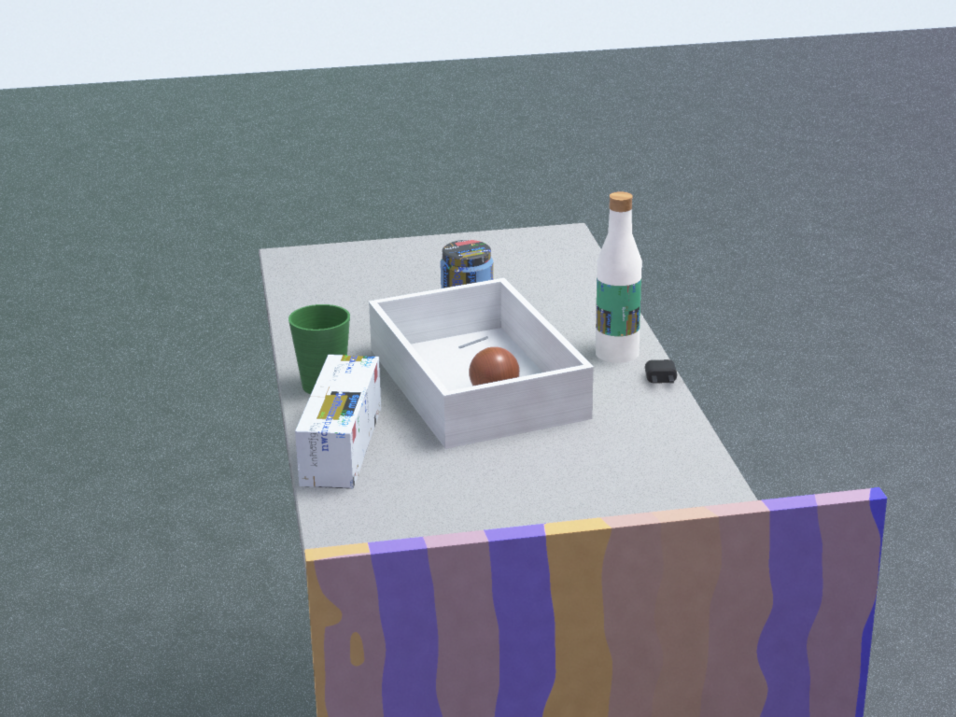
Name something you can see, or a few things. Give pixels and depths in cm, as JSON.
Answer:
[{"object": "plug", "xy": [660, 371], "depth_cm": 220.4}, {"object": "box", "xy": [338, 422], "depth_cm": 197.3}]

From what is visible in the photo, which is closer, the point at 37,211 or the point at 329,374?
the point at 329,374

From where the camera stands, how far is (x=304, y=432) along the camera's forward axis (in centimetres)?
195.5

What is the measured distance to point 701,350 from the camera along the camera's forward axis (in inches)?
170.13

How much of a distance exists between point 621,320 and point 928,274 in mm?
2722

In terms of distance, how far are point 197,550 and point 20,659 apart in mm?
468

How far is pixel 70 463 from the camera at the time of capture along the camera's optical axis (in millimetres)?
3849

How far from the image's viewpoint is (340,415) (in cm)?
198.7

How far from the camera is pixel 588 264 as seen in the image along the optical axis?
8.440ft

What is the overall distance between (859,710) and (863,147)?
4.243m

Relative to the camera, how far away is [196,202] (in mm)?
5334

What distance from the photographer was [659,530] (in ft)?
5.101

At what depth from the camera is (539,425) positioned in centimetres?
210.2

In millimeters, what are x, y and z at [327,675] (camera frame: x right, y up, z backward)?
(-141, -297, -1562)

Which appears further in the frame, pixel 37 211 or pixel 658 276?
pixel 37 211

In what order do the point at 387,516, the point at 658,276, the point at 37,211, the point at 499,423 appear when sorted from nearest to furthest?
the point at 387,516 → the point at 499,423 → the point at 658,276 → the point at 37,211

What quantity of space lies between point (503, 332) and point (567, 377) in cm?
28.3

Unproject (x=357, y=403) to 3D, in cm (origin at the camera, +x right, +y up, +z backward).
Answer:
(-14.6, -5.5, -201.4)
